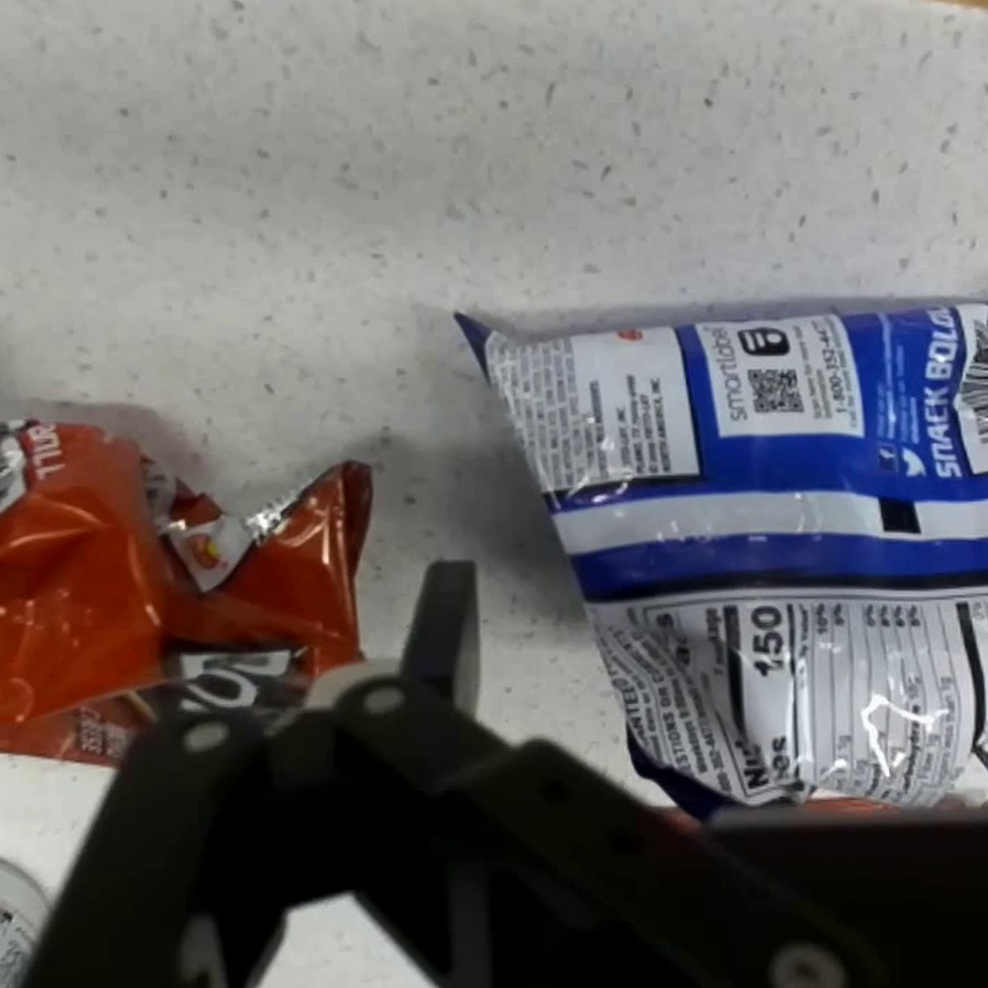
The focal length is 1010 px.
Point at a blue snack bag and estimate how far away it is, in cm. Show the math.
Position in the image: (807, 471)
Edge pixels: (790, 319), (817, 790)
Size in the image = sqrt((817 - 790)^2 + (790 - 319)^2) = 472 px
Actual size ≈ 10.6 cm
Depth = focal length * actual size / size in the image = 1010 * 10.6 / 472 = 22.7 cm
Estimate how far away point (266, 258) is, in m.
0.219
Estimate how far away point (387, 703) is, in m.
0.115
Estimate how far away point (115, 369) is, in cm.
23.1
